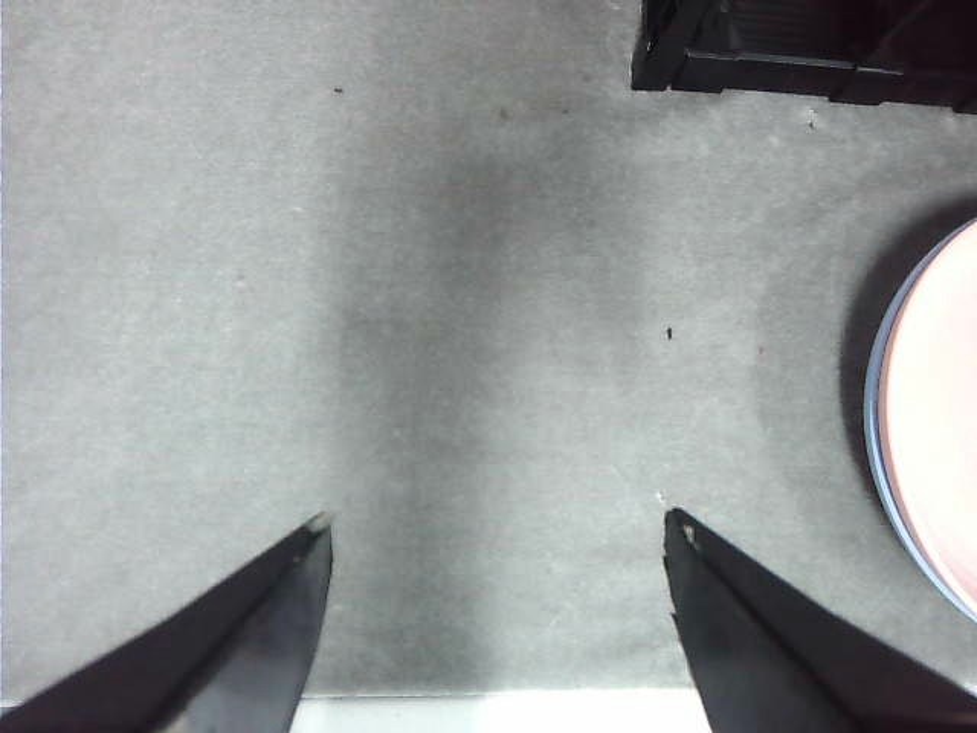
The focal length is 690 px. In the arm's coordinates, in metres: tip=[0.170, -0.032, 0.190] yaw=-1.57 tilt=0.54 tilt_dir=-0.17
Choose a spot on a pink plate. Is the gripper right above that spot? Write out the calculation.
Pink plate: pixel (947, 429)
Going straight down, the gripper lands at: (461, 509)
Gap right in the picture ≈ 0.216 m
Gap up in the picture ≈ 0.035 m
Picture right, in the arm's axes = (cos(yaw), sin(yaw)) = (cos(-1.57), sin(-1.57)) = (0.001, -1.000)
Picture up, in the arm's axes = (-sin(yaw), cos(yaw)) = (1.000, 0.001)
Move = gap right × picture right + gap up × picture up = 0.216 × (0.001, -1.000) + 0.035 × (1.000, 0.001) = (0.035, -0.216) m
New position = tip + move = (0.170, -0.032) + (0.035, -0.216) = (0.205, -0.248) m
Length of the move = √(0.035² + (-0.216)²) = 0.219 m
Lined up (within 0.02 m)? 0.219 ≥ 0.02, so no
